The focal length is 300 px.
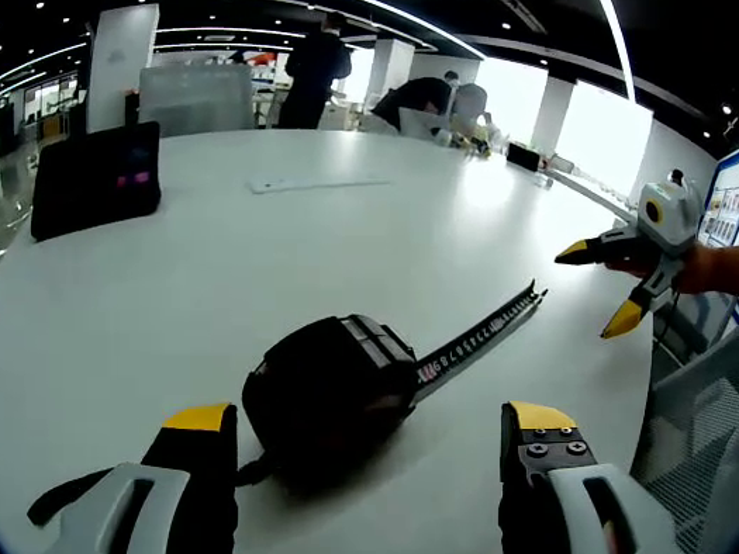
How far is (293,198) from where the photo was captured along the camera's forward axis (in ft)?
1.500

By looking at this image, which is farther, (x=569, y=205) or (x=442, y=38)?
(x=442, y=38)

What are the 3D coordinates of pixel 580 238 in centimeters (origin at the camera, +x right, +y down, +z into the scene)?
(57.1, -10.2, 65.3)

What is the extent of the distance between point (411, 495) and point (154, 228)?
40.2 cm

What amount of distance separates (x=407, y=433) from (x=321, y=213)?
0.335 metres

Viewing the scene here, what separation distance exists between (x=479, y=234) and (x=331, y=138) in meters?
0.722

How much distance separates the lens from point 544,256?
1.550ft

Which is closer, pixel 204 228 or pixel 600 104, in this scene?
pixel 204 228

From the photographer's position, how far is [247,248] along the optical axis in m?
0.318

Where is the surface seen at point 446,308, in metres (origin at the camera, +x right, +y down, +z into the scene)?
(0.079, 0.033, 0.296)

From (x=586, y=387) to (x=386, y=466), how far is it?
8.61 inches

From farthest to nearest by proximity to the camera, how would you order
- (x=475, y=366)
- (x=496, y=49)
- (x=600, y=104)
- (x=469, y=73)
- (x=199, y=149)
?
(x=469, y=73) → (x=496, y=49) → (x=600, y=104) → (x=199, y=149) → (x=475, y=366)

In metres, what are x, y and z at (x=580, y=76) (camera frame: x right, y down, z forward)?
(3.834, -3.656, 3.442)

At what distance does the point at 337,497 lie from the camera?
13.5 cm

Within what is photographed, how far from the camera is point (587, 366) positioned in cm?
25.1

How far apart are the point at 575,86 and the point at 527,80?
1.021 meters

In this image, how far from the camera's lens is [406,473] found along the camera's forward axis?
15.4 cm

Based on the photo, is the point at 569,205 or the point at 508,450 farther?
the point at 569,205

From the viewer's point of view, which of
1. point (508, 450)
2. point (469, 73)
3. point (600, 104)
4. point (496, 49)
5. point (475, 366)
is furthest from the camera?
point (469, 73)

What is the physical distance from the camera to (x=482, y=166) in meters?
1.175

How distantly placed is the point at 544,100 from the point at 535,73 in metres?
0.620

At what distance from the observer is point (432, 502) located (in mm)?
138

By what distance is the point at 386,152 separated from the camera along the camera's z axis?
0.930m
